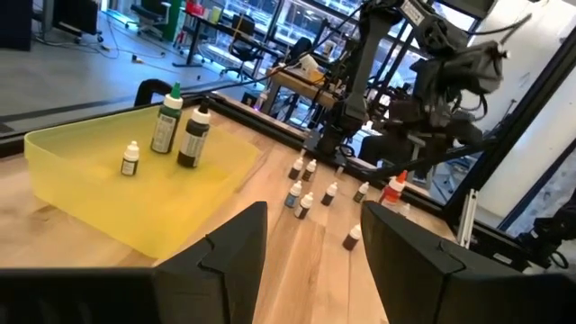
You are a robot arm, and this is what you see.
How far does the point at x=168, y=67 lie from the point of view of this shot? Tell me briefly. Estimated at 4.02 m.
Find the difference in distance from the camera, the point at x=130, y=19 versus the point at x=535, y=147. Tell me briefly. About 1.67 m.
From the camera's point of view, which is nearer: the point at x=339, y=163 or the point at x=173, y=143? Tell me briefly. Pretty sure it's the point at x=173, y=143.
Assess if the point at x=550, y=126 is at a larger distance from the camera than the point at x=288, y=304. yes
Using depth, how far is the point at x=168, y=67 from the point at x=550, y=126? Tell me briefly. About 4.51 m apart.
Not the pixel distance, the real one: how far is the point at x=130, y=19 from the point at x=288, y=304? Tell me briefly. That's roughly 5.54 m.
